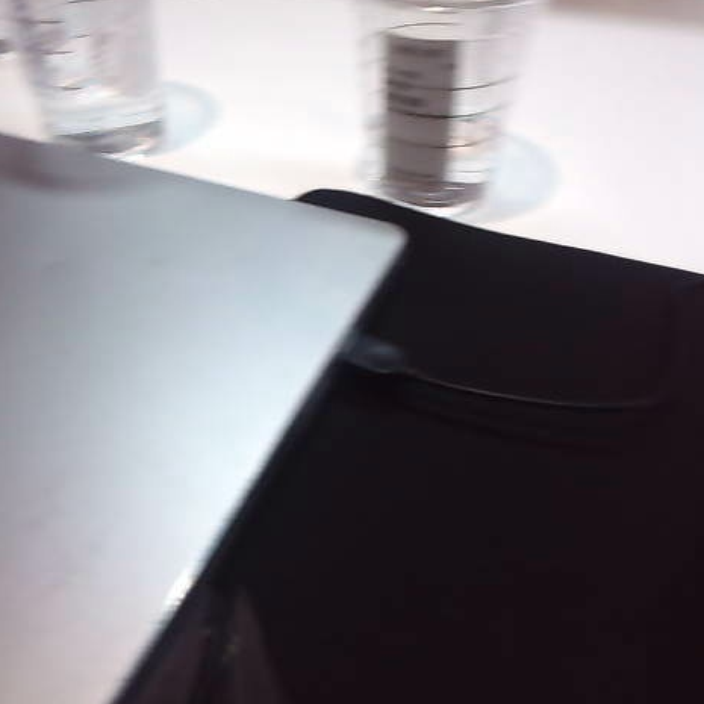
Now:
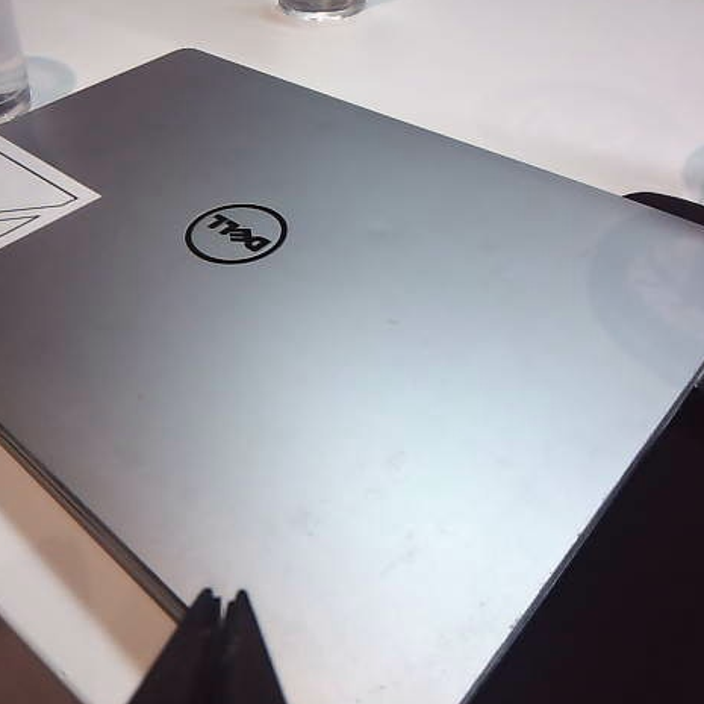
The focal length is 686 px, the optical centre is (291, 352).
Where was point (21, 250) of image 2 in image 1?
out of view
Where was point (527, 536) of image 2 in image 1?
[175, 528]
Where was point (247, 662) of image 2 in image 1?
on the gripper
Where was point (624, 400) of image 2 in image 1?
[271, 382]
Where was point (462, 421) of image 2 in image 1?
[122, 433]
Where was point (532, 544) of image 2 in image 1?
[178, 534]
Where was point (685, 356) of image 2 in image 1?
[325, 332]
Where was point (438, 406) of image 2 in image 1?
[100, 424]
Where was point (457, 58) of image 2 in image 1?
[158, 84]
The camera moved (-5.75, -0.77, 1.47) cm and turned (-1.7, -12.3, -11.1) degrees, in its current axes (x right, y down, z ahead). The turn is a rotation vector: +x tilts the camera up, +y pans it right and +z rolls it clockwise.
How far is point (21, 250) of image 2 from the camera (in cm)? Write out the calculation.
In image 1: out of view, so can't triangulate
Depth ≈ 26.4 cm
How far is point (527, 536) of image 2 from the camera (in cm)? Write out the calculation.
In image 1: (175, 528)
Lens distortion: small
With the camera's turn undone = (175, 528) rotated by (1.7, 12.3, 11.1) degrees = (294, 493)
Parallax in x = 294 - 527 = -233 px
Pixels from centre = 294 - 291 = 3 px
Depth = (focal length × move right - pixels from centre × move ahead) / parallax = (686 × (-5.75) - 3 × 1.47) / (-233) = (-3944.5 - 4.41) / (-233) = -3948.91 / (-233) = 16.9 cm
